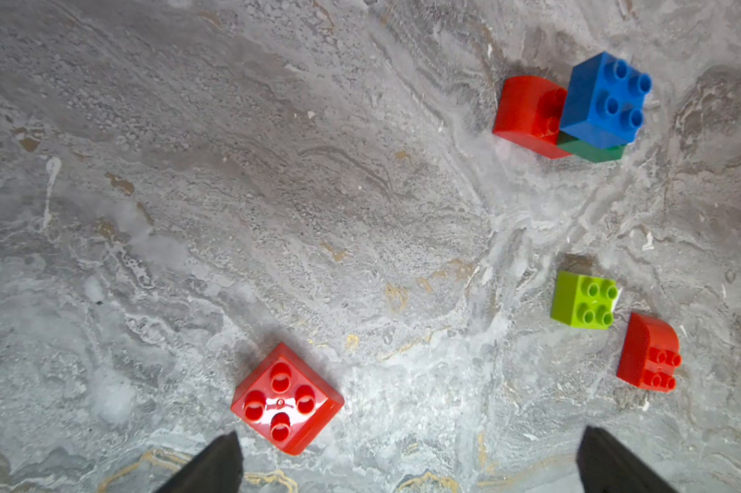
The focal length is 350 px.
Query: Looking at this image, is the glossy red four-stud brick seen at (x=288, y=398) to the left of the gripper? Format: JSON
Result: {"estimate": true}
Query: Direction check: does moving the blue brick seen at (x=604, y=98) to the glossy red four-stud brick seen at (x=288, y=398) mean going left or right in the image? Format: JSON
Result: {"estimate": "left"}
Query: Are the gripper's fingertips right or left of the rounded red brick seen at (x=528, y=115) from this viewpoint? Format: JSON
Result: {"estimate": "left"}
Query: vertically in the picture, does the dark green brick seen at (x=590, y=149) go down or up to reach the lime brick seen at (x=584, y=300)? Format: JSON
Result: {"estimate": "down"}
